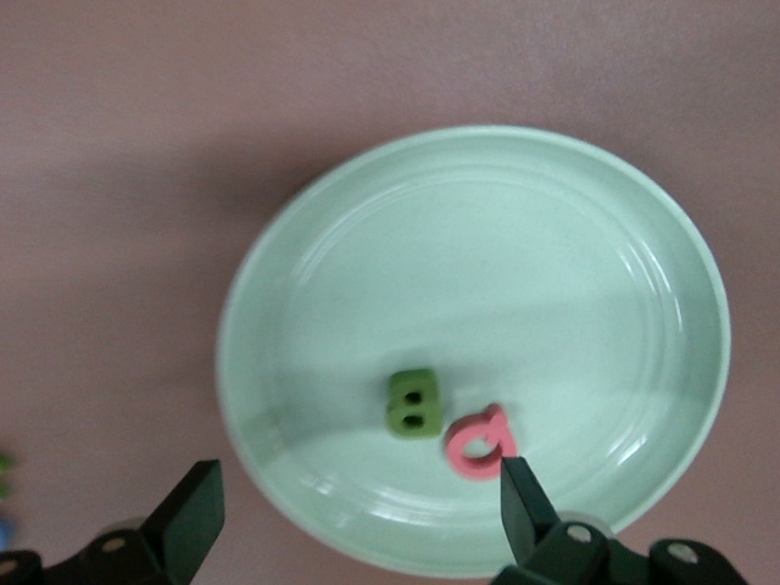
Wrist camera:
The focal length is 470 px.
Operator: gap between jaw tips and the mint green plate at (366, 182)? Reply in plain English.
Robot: 10.1 centimeters away.
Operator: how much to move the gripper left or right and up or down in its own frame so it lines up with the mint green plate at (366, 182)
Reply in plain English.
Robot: Shift 0.1 centimeters right and 9.9 centimeters up.
